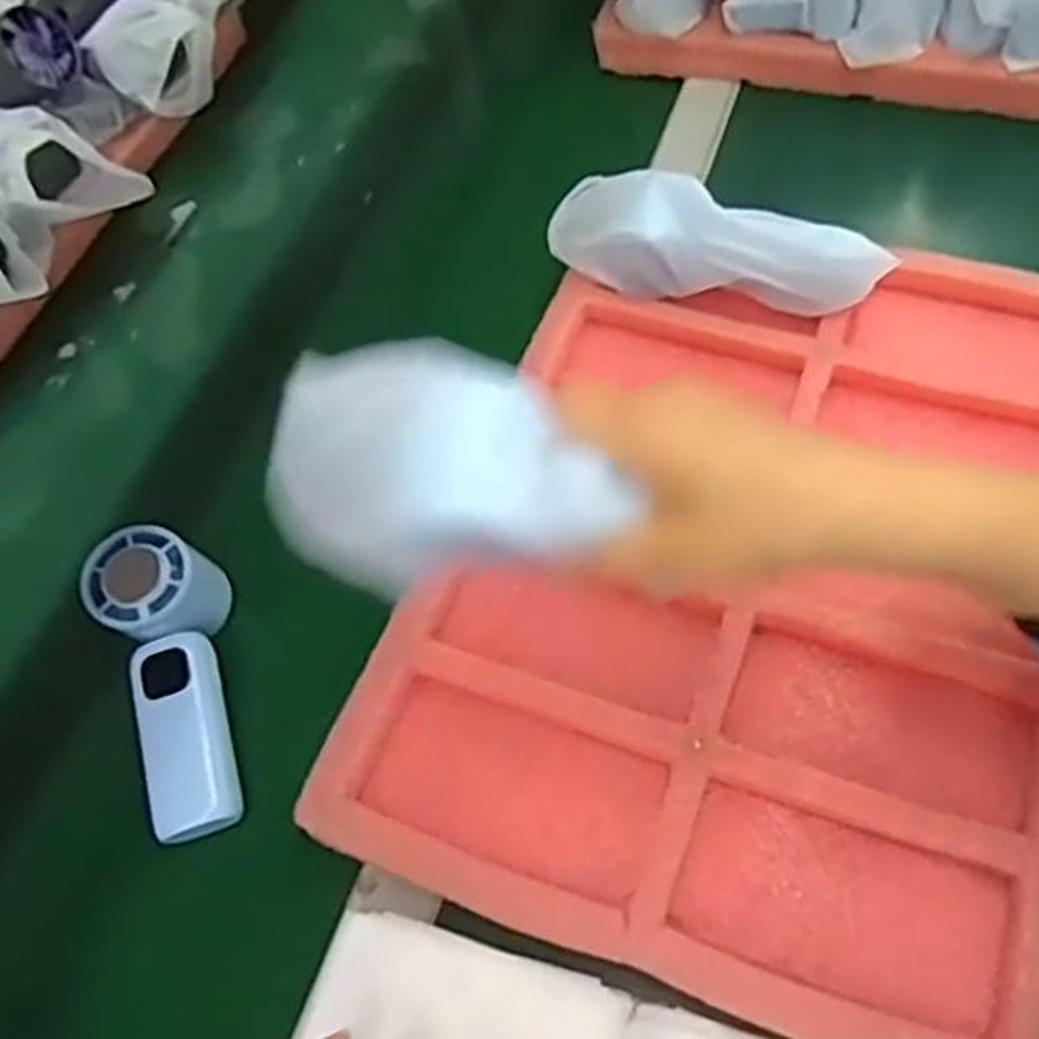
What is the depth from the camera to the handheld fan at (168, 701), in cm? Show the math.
Edges: (135, 525), (228, 827)
True span across the view ~ 16.1 cm
Span in pixels = sqrt((228 - 135)**2 + (827 - 525)**2) = 316 px
Focal length ~ 960 px
Depth = focal length * true span / span in pixels = 960 * 16.1 / 316 = 48.9 cm
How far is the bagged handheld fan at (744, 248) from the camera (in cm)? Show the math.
Edges: (560, 201), (861, 301)
True span across the view ~ 18.8 cm
Span in pixels = sqrt((861 - 560)**2 + (301 - 201)**2) = 317 px
Depth = focal length * true span / span in pixels = 960 * 18.8 / 317 = 56.9 cm
